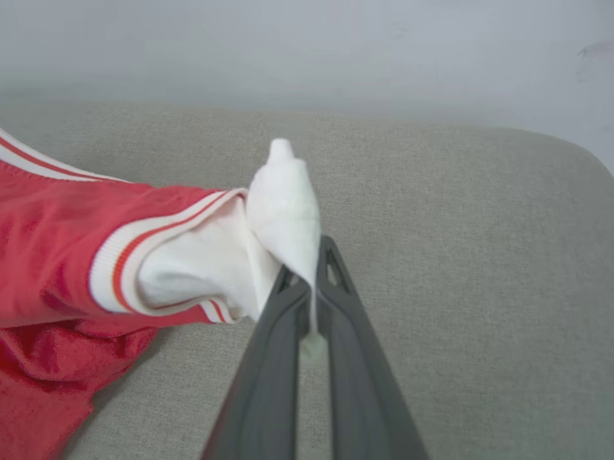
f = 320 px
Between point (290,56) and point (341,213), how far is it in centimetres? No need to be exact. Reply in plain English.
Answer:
It comes to 31 centimetres.
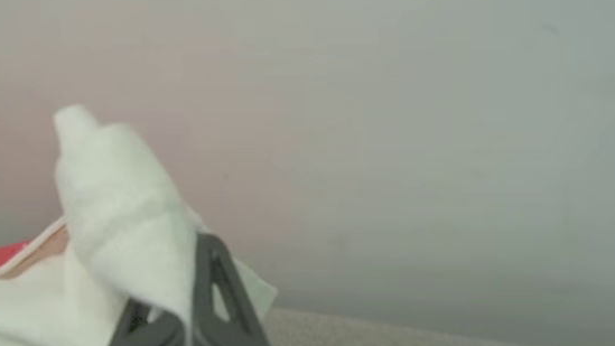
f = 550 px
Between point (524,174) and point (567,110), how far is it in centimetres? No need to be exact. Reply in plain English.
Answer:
It comes to 5 centimetres.
